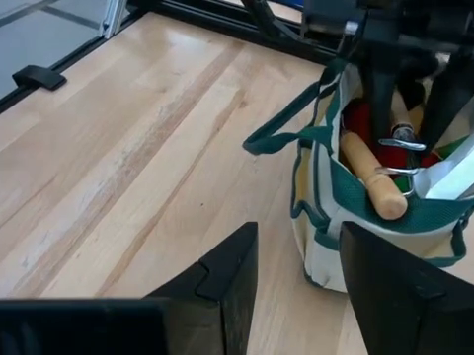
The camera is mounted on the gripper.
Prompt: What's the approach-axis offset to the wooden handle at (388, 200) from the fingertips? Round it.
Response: I'd say 5 cm.

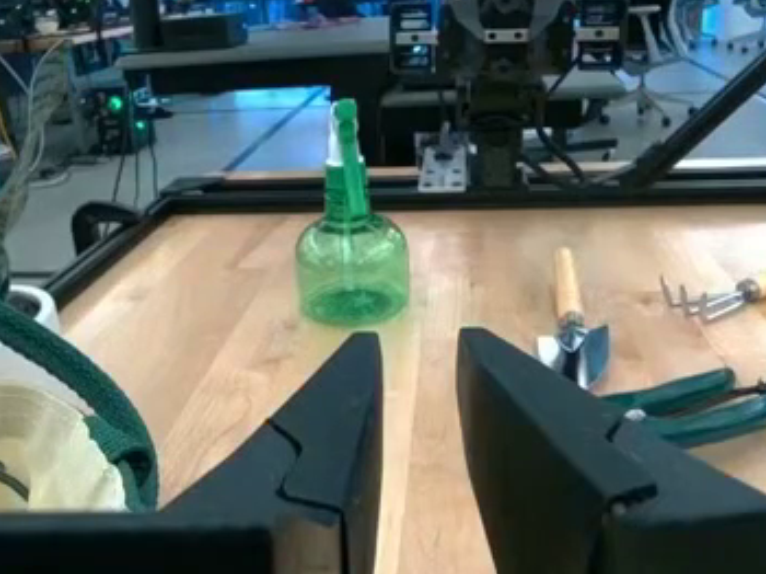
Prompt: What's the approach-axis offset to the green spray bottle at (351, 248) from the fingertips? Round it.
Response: I'd say 37 cm.

